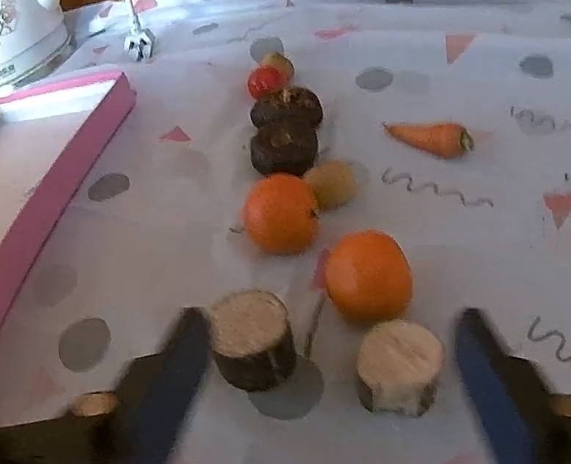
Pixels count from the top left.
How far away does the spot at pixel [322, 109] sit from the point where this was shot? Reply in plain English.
31.8 cm or so.
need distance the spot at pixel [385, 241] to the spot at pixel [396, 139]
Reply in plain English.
About 12.2 cm.
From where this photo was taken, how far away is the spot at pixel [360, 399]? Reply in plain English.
Around 16.9 cm.
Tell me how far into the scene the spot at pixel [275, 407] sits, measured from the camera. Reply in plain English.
Close to 17.2 cm.
